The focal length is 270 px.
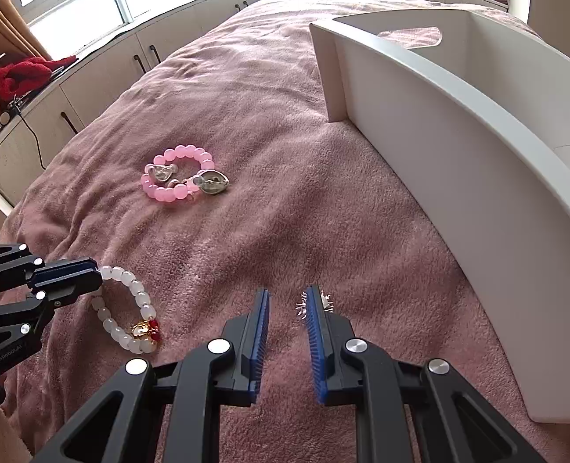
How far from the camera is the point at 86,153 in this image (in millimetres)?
272

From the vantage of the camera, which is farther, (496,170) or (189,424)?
(496,170)

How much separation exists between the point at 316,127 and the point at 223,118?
0.097m

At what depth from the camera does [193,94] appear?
287 mm

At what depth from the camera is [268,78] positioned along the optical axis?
0.277m

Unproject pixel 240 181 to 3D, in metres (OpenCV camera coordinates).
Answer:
(-0.034, -0.039, 0.204)

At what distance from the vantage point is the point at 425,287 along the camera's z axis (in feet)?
0.440

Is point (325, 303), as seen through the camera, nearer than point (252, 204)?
Yes

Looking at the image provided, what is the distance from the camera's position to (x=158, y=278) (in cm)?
17.0

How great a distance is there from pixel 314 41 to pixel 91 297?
10.36 inches

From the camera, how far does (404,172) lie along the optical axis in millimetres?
166

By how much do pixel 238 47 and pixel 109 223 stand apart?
32.7 centimetres

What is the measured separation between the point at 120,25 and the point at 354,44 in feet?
5.835

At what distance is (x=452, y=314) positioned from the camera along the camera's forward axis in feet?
0.404

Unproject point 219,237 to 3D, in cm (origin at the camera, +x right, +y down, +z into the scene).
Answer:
(-4.3, 0.4, 17.6)

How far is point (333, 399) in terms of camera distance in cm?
6.7

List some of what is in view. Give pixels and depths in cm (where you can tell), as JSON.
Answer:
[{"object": "small spiky silver trinket", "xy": [327, 301]}, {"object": "white open-topped box", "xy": [486, 162], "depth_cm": 7.8}]

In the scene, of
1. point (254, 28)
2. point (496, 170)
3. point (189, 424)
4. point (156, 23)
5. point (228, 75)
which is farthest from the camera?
point (156, 23)
